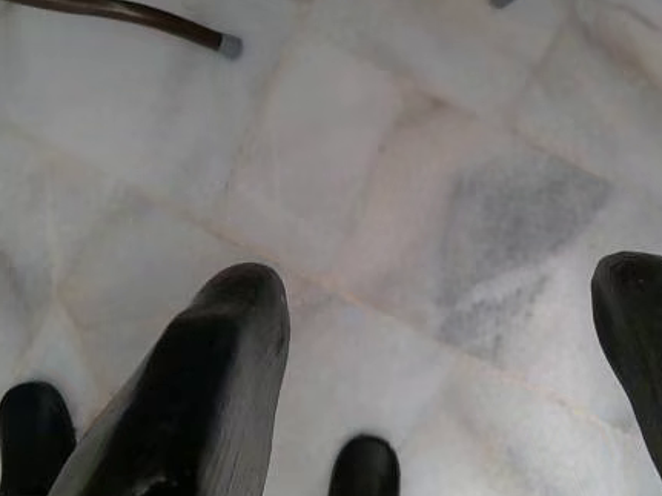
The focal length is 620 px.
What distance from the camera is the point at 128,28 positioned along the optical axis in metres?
0.75

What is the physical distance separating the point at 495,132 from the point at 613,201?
0.15 meters

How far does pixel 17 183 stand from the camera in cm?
71.8

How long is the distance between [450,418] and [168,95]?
0.48 metres

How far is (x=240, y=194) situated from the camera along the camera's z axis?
700mm

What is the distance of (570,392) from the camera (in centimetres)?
64.4

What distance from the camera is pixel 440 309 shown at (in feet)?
2.19

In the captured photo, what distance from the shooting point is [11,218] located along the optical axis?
0.71 metres

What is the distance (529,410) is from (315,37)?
485mm

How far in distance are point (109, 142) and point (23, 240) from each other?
0.14 metres

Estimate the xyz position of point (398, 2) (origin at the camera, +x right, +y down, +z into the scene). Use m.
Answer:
(0.082, -0.295, 0.733)

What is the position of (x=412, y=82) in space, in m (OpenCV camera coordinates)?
(0.095, -0.193, 0.713)

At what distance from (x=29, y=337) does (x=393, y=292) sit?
391 millimetres

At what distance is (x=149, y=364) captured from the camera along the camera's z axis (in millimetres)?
71

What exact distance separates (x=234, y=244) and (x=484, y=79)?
34.5cm

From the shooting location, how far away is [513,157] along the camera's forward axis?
2.266 ft

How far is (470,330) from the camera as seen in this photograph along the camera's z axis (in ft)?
2.17

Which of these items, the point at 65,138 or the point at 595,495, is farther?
the point at 65,138

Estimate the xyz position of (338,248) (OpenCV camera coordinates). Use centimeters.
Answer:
(1.0, -0.1, 68.4)

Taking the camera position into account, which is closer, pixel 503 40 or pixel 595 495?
pixel 595 495
